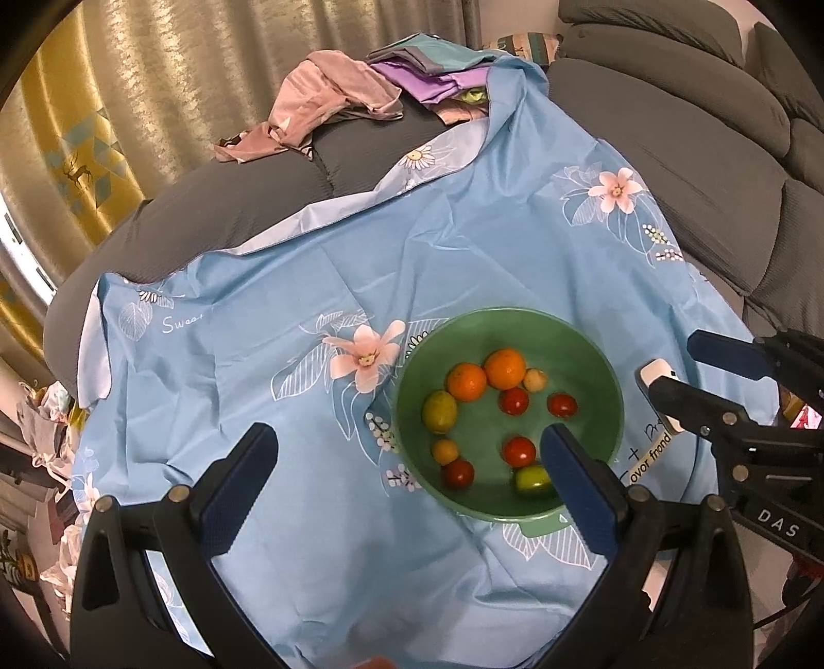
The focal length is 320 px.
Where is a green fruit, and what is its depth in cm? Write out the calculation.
Pixel: (439, 414)
Opposite edges: (439, 390), (439, 434)
Apparent size = 434 - 390 = 44 px
Actual size ≈ 4.4 cm
Depth = focal length · actual size / apparent size = 320 · 4.4 / 44 = 32.0 cm
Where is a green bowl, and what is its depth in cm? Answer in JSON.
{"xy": [550, 345], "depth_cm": 31.0}
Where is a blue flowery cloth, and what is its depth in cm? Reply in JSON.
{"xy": [347, 565], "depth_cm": 24.2}
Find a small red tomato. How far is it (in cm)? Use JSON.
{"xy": [519, 454], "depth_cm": 26.6}
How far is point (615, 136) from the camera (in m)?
0.47
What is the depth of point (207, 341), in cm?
43.6
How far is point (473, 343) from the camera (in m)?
0.33
